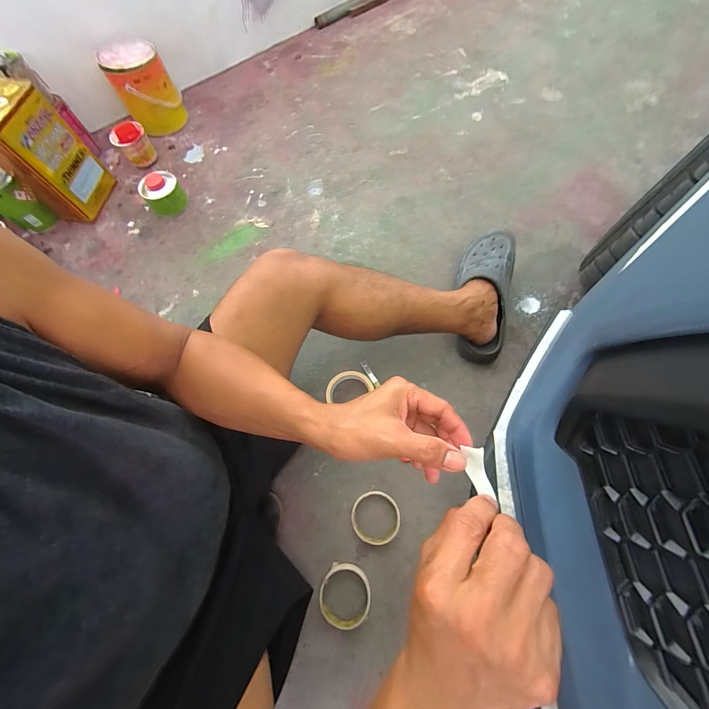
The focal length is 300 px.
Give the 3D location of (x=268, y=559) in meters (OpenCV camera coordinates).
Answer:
(-0.134, 0.321, 0.476)

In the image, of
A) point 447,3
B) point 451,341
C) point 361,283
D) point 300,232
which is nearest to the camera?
point 361,283

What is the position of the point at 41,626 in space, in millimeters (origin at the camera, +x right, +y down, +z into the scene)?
(-186, 162, 181)

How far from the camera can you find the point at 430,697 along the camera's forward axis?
0.192m

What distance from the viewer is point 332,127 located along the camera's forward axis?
0.912 meters

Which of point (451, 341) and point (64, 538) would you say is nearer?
point (64, 538)

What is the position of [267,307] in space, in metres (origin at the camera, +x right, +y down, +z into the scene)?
(-0.125, -0.068, 0.437)

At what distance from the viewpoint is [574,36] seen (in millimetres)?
1057

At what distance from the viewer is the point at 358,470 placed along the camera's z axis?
587mm

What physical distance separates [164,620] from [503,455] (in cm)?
40.3

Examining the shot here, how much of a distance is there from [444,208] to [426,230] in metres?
0.091

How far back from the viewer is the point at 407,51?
3.321 feet

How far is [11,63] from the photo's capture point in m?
0.746

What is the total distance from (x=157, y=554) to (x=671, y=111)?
159.8 cm

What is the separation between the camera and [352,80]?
99.3 centimetres

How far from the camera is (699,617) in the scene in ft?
0.778

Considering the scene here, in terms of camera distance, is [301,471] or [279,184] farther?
[279,184]

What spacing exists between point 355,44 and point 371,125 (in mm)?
410

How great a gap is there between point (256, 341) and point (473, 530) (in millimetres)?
350

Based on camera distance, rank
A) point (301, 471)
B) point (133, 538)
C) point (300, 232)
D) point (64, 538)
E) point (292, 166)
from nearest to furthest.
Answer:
point (64, 538) → point (133, 538) → point (301, 471) → point (300, 232) → point (292, 166)

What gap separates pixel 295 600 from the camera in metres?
0.445

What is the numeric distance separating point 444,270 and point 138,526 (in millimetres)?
708
